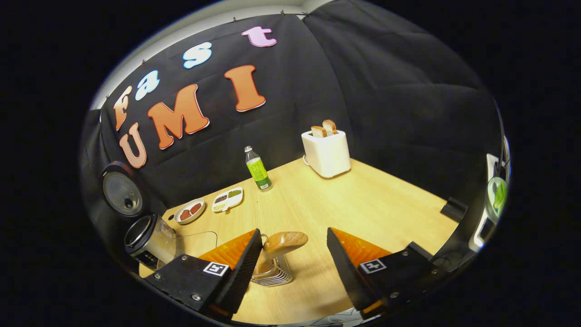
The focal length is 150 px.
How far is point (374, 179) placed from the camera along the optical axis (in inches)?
15.99

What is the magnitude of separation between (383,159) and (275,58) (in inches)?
35.92

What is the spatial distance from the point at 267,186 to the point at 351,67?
2.806ft

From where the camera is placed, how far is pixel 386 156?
2.327 ft

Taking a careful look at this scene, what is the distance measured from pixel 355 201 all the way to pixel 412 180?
54.9 centimetres

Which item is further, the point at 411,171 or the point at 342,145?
the point at 411,171

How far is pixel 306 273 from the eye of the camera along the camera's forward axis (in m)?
0.198

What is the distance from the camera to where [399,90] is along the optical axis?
44.4 centimetres

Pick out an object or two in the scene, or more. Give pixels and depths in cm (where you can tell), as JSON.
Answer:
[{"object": "boxy white toaster", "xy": [326, 152], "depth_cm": 44.8}, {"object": "green-labelled bottle", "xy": [258, 169], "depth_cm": 53.0}, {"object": "chopstick holder", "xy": [272, 274]}, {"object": "wooden spoon", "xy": [282, 242]}, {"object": "pale wood-grain table", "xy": [363, 204], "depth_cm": 32.7}]

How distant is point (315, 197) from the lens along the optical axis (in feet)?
1.427

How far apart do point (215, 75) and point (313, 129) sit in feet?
2.072

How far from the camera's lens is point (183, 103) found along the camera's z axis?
54.6 centimetres

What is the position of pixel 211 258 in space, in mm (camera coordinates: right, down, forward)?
(-62, 80, 77)

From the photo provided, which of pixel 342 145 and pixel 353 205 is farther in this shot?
pixel 342 145

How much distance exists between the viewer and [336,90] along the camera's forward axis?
0.749m

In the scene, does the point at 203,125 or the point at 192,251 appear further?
the point at 203,125

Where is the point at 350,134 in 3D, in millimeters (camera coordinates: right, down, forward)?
(388, -242, 884)

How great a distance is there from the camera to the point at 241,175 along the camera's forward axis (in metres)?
0.797
